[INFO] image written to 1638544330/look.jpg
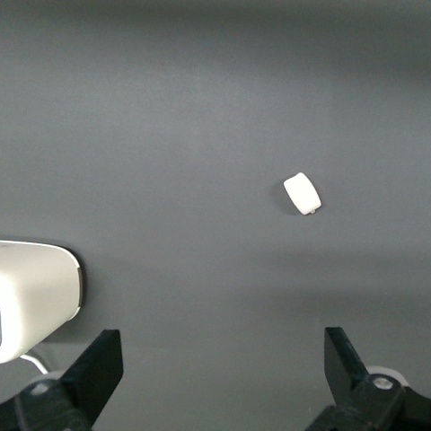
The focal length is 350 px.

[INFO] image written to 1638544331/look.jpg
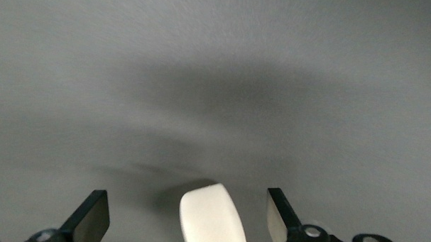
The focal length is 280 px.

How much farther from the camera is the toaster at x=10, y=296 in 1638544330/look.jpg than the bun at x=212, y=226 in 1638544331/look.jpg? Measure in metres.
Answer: 0.240 m
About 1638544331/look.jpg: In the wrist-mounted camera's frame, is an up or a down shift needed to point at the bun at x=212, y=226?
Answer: down
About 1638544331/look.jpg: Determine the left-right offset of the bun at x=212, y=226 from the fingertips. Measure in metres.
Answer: 0.015 m right
